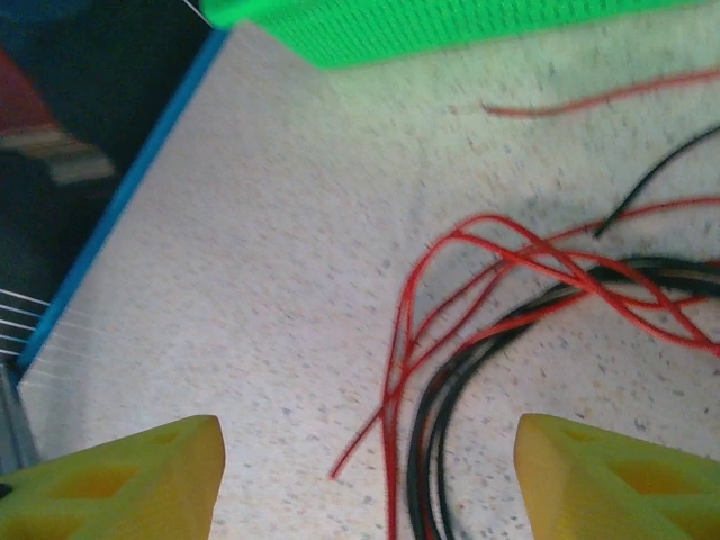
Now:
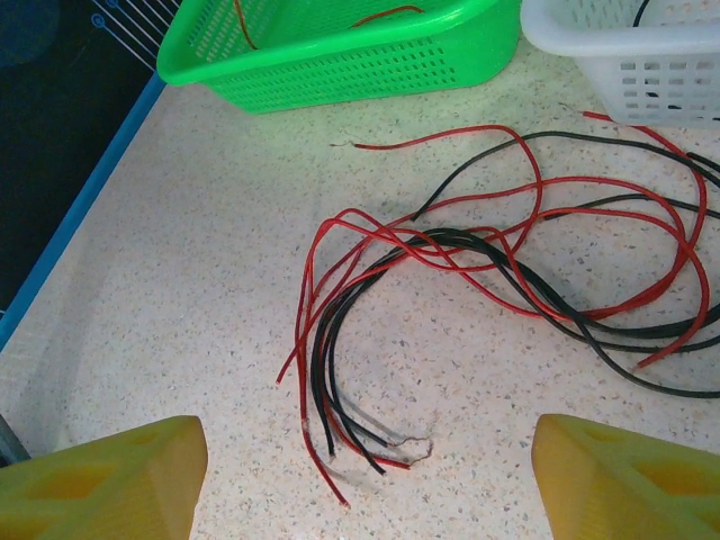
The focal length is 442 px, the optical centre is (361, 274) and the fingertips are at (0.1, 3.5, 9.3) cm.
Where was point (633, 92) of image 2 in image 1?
out of view
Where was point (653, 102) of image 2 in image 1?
out of view
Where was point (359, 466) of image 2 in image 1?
out of view
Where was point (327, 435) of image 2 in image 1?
out of view
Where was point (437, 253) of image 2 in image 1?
[656, 304]
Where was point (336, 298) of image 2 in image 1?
[452, 358]
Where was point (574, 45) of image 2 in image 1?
out of view
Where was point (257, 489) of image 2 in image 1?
out of view
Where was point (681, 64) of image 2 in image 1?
out of view
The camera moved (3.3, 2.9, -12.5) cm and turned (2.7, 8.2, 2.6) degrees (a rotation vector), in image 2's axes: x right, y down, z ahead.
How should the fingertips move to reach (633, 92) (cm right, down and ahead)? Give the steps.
Same point in image 1: out of view, so can't triangulate
Depth by eye ~ 23.6 cm
Right of the camera ~ 14.7 cm
Down from the camera ~ -9.8 cm
Offset = (right, down, depth) - fingertips = (14.7, -9.8, 23.6) - (0.1, 3.5, 9.3) = (14.6, -13.3, 14.3) cm
Between the fingers? no
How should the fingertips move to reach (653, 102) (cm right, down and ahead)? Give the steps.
Same point in image 1: out of view, so can't triangulate
Depth by eye ~ 24.1 cm
Right of the camera ~ 16.1 cm
Down from the camera ~ -9.5 cm
Offset = (right, down, depth) - fingertips = (16.1, -9.5, 24.1) - (0.1, 3.5, 9.3) = (16.0, -13.0, 14.8) cm
Between the fingers? no
